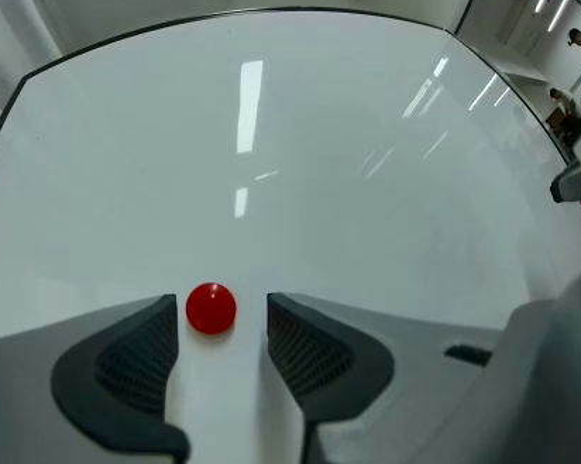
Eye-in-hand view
<question>For this image, determine the depth of the magnet at pixel (210, 310). Answer in a sentence.</question>
<answer>Its depth is about 11.9 centimetres.</answer>
<question>Measure how far the point at (51, 320) and the magnet at pixel (210, 310) are from each other. Tell me briefly.</question>
<answer>12.8 centimetres or so.</answer>
<question>Please report the distance between the lens and the point at (140, 31). Answer in a sentence.</question>
<answer>It's 20.7 centimetres away.</answer>
<question>Compare the depth of the point at (320, 34) and the point at (391, 284). Which is farther? Tell me briefly.</question>
<answer>the point at (320, 34)</answer>
